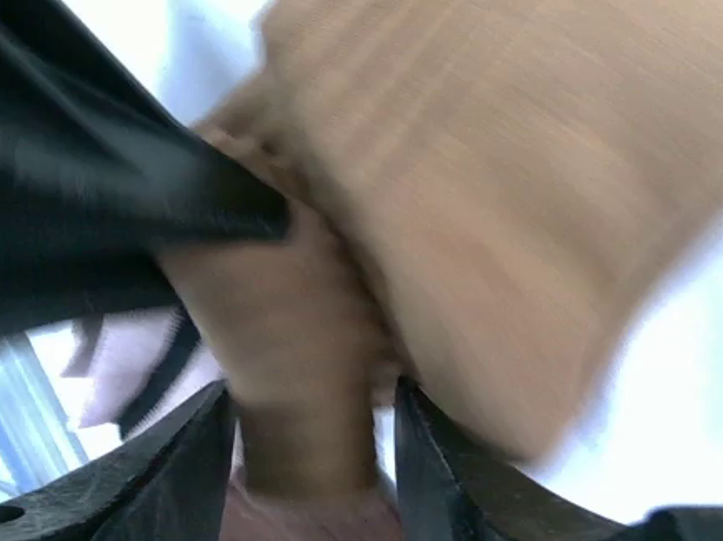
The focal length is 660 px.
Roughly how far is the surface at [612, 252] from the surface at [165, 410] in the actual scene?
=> Approx. 144 millimeters
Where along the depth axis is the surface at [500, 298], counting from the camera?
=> Approx. 114 millimeters
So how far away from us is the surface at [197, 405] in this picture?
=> Approx. 124 millimeters
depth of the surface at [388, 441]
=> Approx. 164 millimeters
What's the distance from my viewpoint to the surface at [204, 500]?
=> Approx. 116 millimeters
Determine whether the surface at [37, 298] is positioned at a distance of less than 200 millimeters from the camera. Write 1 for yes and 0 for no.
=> 1
